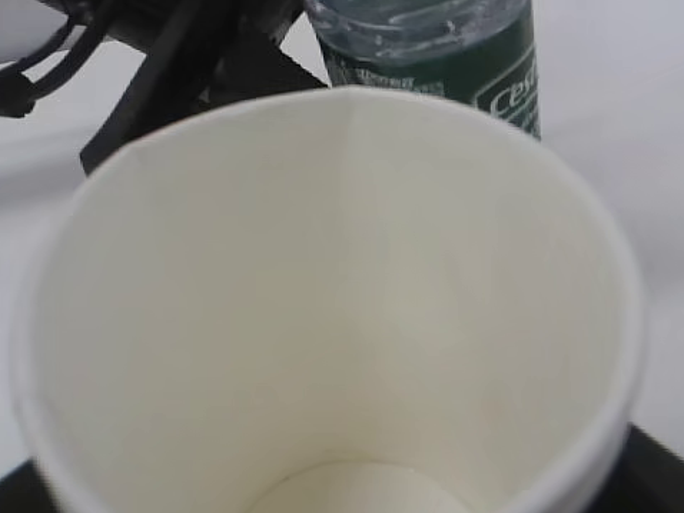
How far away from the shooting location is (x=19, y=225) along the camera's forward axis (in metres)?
0.36

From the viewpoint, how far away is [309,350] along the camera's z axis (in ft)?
0.48

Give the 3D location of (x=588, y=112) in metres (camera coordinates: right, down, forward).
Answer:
(0.128, -0.075, 0.365)

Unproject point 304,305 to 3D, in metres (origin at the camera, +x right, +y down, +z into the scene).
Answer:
(-0.007, 0.010, 0.138)

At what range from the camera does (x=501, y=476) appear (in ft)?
0.44

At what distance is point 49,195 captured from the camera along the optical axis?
0.38 m

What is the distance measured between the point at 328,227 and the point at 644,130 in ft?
0.87

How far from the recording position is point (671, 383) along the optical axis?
21.4 cm

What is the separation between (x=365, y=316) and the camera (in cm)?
14.1

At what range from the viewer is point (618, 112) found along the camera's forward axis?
14.22 inches

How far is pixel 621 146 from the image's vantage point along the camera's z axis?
332 mm

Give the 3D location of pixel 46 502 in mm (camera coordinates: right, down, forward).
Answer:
(-31, 26, 76)

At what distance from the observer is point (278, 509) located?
158mm
